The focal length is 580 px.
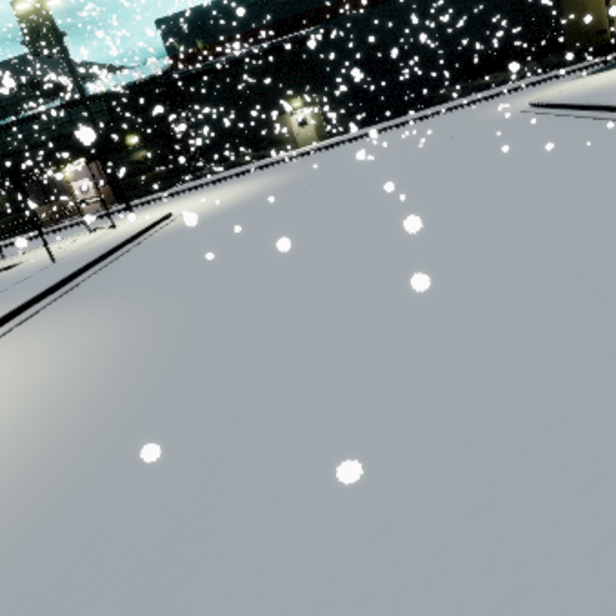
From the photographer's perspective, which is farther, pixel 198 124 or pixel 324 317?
pixel 198 124

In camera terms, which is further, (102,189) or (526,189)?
(102,189)

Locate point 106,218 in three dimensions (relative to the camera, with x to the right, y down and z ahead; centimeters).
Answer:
(-1226, -560, 3662)

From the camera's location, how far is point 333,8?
38488 millimetres

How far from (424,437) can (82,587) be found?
2.49 m

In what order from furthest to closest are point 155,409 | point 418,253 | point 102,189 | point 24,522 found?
point 102,189 → point 418,253 → point 155,409 → point 24,522

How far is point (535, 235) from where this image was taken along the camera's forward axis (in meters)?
7.69

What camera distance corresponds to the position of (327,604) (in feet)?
10.5

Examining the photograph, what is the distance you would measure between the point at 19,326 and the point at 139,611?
10936 mm

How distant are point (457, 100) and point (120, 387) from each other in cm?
3605

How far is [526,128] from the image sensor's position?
17.7 m

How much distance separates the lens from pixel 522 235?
25.8 ft

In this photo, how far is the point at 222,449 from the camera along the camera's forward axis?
509 centimetres

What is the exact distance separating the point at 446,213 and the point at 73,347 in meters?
6.83

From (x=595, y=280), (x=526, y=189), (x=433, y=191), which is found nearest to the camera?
(x=595, y=280)

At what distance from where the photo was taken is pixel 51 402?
7742 mm

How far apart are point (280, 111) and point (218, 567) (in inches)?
1598

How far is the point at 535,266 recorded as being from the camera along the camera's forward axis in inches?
262

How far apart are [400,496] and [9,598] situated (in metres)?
2.72

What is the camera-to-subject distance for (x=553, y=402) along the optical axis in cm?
411

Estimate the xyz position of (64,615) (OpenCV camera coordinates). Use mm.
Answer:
(-1492, 1892, 3852)

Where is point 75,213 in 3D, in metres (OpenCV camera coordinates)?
(-17.99, -7.55, 46.71)

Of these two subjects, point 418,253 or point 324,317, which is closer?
point 324,317
